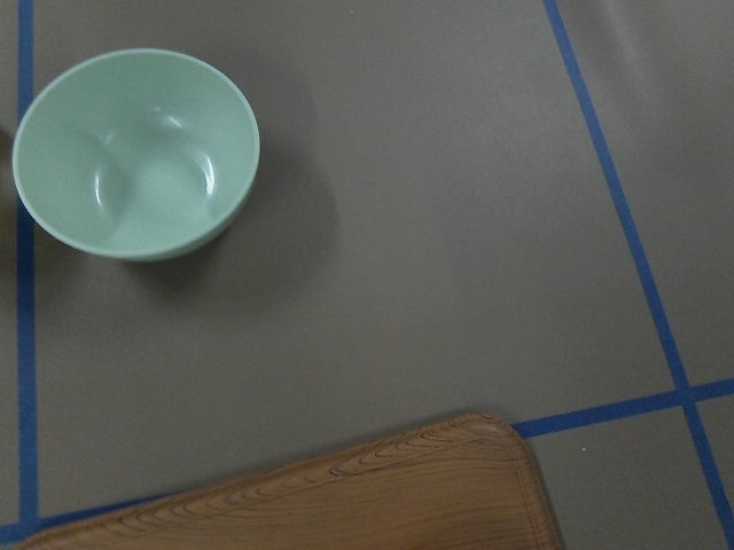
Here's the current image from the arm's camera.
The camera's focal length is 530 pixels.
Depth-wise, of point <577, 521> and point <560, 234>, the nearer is point <577, 521>.
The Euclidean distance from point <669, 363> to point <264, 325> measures 26.6 centimetres.
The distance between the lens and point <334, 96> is 39.0 centimetres.
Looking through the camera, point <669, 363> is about 35.2 centimetres away.
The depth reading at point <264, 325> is 33.6 centimetres.
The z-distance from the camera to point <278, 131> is 37.7 centimetres.
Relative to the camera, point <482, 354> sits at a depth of 34.3 centimetres.
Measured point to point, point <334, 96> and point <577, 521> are 32.4 centimetres apart.
